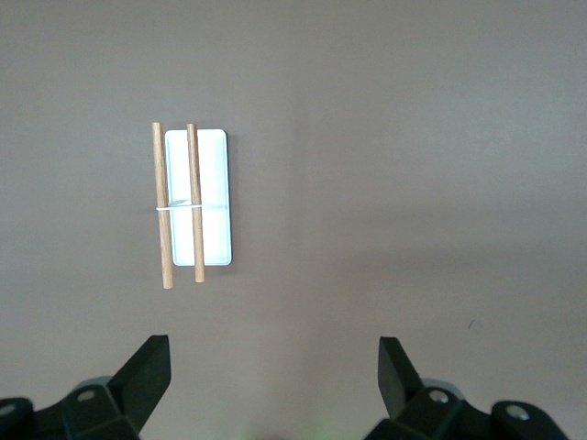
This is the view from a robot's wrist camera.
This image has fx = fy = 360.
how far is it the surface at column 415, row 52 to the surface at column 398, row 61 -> 0.033 meters
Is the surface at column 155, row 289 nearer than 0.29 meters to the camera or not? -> no
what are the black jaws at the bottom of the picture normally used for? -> grabbing and picking things up
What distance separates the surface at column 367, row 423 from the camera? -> 0.692 meters
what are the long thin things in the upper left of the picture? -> two wooden sticks
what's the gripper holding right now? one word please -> nothing
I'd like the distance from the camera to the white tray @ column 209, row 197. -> 0.623 meters
